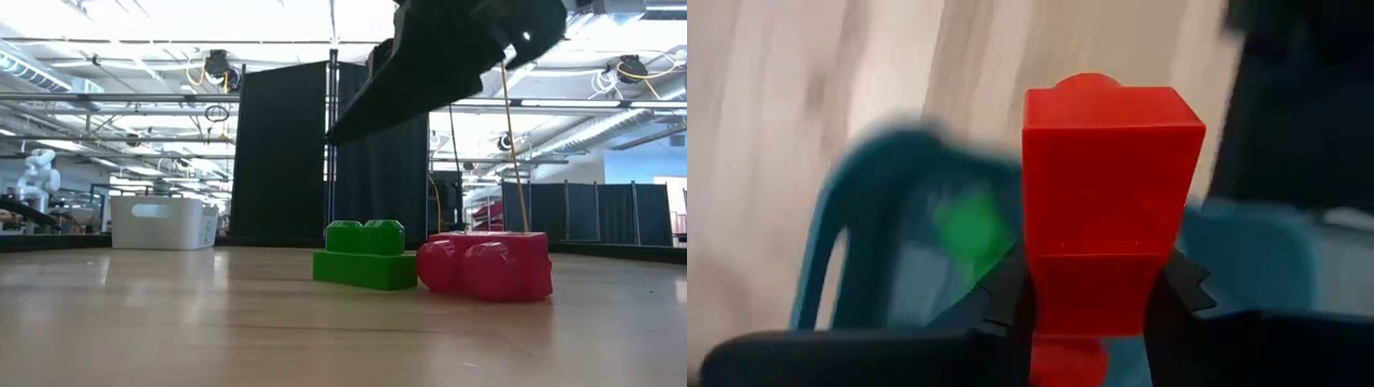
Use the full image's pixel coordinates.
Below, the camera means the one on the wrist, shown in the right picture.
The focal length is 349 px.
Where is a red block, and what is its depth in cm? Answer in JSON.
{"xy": [1108, 178], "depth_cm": 6.7}
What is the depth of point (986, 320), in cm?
6.0
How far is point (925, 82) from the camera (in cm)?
19.2
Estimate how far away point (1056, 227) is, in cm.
7.3
